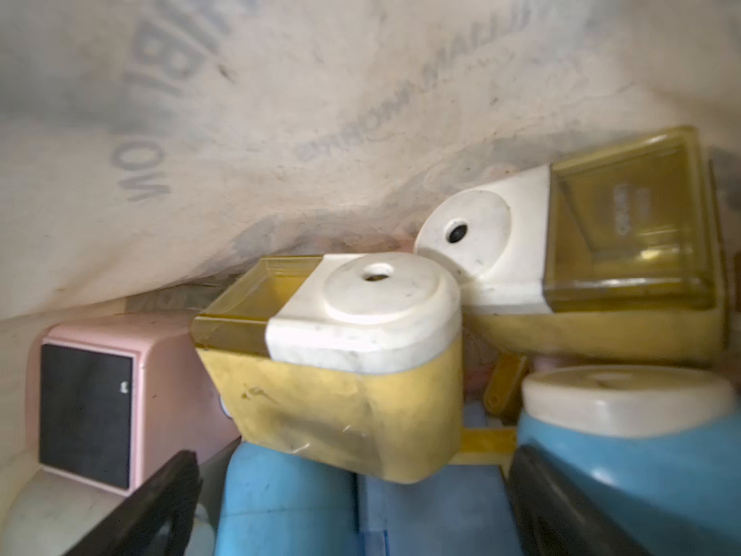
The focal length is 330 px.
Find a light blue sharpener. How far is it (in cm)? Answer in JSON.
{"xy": [288, 521], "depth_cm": 12.5}
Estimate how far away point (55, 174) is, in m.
0.075
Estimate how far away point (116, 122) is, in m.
0.071
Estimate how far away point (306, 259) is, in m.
0.120
